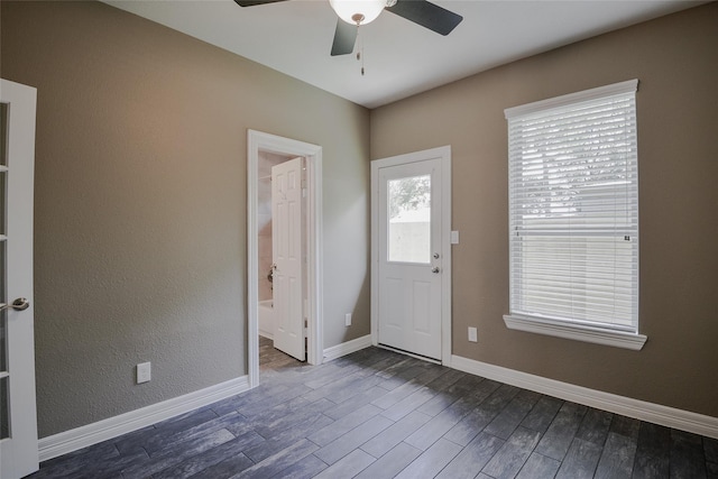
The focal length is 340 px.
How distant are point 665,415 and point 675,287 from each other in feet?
2.82

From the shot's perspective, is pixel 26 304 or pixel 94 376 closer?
pixel 26 304

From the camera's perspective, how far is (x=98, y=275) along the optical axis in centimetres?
216

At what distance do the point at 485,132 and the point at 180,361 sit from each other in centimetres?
313

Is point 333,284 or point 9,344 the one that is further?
point 333,284

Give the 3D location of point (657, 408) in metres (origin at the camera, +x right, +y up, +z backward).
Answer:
(2.02, -1.15, -2.31)

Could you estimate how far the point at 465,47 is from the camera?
8.74 ft

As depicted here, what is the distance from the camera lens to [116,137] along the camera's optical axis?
223 cm

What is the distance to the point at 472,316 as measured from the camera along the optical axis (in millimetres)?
3180

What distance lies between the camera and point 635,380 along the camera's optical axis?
240cm

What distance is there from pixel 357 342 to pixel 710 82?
11.5 feet

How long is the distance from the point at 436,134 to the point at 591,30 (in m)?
1.38

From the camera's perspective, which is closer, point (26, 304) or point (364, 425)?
point (26, 304)

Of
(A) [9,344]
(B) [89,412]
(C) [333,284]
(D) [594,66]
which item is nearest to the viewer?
(A) [9,344]

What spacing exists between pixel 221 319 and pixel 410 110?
9.01 feet

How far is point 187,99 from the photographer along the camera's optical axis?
8.32 ft

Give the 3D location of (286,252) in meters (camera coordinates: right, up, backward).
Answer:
(-0.79, -0.15, -3.71)

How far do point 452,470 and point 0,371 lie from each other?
2.44 metres

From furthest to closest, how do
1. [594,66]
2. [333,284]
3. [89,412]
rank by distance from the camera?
[333,284] > [594,66] > [89,412]

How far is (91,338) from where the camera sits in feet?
7.00

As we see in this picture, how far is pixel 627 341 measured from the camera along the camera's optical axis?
2.40m

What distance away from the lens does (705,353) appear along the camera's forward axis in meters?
2.18

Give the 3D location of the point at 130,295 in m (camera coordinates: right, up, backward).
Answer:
(-1.53, -0.38, -2.28)
